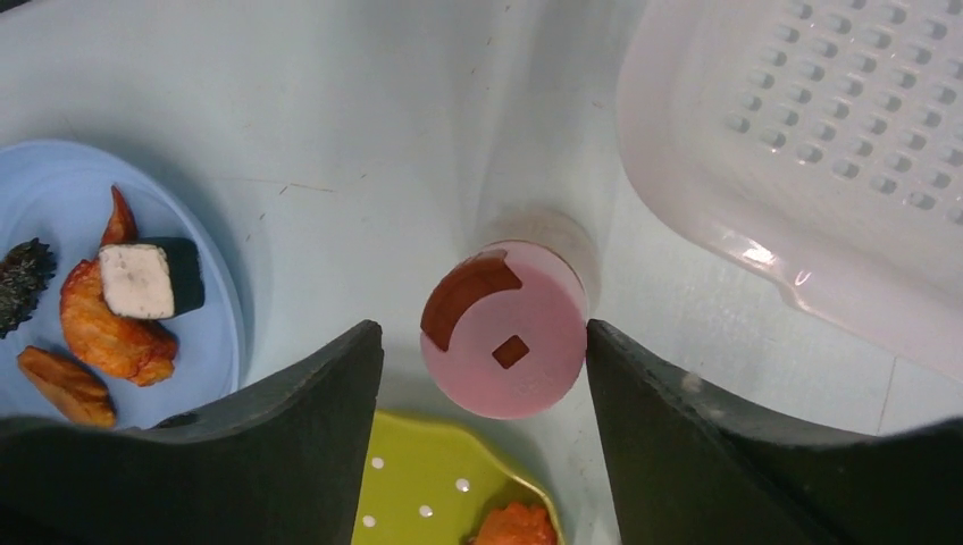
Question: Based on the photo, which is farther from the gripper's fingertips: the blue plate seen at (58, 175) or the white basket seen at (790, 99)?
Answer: blue plate

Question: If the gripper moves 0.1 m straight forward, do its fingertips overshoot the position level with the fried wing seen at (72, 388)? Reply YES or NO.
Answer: YES

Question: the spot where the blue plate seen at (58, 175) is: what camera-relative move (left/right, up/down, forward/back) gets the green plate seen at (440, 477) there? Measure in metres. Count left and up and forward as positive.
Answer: [+0.211, +0.162, +0.007]

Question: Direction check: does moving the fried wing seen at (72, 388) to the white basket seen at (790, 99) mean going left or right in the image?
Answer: right

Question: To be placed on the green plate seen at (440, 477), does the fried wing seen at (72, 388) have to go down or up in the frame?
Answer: down

